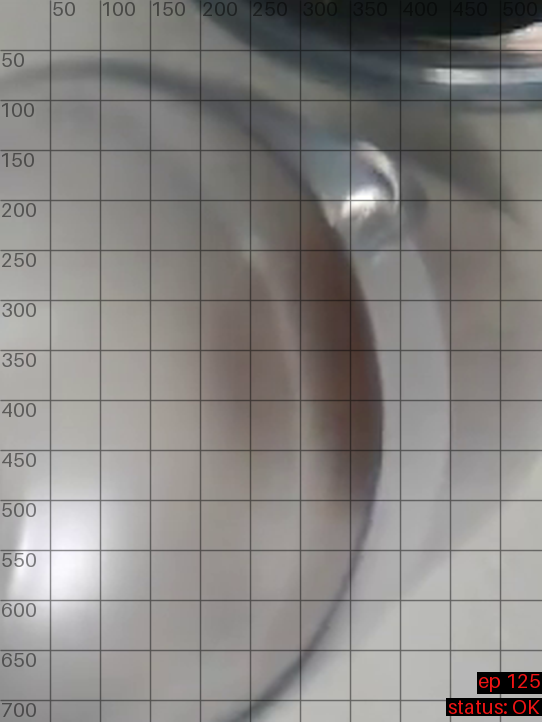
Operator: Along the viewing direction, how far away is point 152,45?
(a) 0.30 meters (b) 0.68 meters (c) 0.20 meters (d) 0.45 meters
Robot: (a)
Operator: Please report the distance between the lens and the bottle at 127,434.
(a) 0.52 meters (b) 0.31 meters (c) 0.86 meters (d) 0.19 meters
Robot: (b)
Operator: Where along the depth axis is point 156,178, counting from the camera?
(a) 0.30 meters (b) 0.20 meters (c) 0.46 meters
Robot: (a)
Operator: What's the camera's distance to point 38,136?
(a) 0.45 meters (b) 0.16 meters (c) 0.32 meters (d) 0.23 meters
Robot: (c)
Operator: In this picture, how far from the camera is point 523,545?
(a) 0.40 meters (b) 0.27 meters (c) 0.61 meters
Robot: (b)
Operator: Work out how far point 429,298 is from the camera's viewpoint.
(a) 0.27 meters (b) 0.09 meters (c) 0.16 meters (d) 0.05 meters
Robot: (a)
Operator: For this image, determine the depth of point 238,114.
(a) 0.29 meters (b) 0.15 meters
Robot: (a)
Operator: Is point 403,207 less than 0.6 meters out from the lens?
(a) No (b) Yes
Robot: (b)
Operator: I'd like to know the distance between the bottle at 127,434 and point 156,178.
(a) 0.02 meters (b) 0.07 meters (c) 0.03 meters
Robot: (b)
